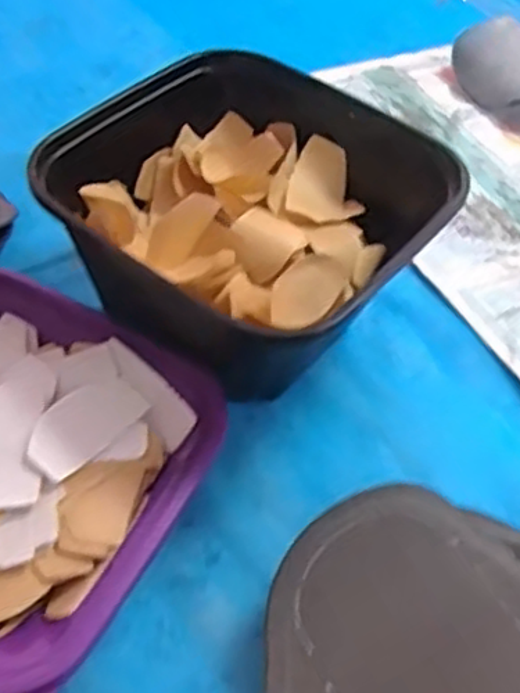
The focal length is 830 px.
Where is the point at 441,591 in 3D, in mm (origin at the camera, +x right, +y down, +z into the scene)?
(78, 106, 378)

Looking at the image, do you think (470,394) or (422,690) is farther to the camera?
(470,394)

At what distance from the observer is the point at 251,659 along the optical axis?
0.368 meters

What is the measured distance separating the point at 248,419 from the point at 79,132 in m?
0.181

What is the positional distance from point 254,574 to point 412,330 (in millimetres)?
186

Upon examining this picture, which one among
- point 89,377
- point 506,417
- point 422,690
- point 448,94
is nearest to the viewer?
point 422,690

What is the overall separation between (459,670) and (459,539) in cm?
5.8

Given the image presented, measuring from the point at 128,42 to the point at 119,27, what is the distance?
0.017 meters

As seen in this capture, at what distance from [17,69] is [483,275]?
0.394 meters

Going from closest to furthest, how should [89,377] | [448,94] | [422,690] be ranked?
[422,690]
[89,377]
[448,94]

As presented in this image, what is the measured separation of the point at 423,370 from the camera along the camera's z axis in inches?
19.10

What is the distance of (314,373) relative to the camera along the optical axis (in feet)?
1.548

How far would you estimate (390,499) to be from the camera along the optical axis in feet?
1.263

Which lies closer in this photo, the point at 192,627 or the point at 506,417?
the point at 192,627

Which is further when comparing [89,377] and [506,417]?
[506,417]

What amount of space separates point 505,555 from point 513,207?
27.5 centimetres

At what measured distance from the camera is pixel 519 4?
79.8 cm

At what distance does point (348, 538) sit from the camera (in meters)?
0.371

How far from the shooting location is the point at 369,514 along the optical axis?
378mm

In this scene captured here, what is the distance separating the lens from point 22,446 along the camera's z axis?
380 millimetres

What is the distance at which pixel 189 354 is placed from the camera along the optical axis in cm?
41.2

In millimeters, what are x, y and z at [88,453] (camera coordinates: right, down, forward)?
(-81, 51, 389)

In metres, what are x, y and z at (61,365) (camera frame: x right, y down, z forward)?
(-0.104, 0.010, 0.429)
